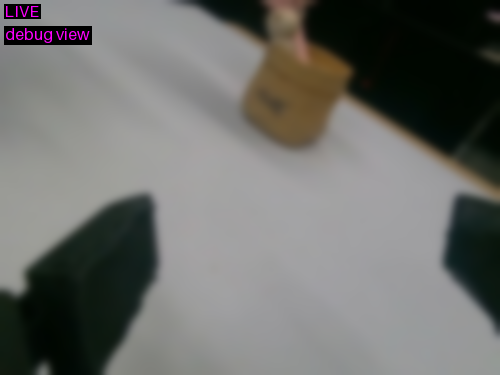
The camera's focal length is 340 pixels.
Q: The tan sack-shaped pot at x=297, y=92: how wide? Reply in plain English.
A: I'd say 78mm.
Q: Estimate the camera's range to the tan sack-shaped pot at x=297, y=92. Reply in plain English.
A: Roughly 286mm from the viewpoint.
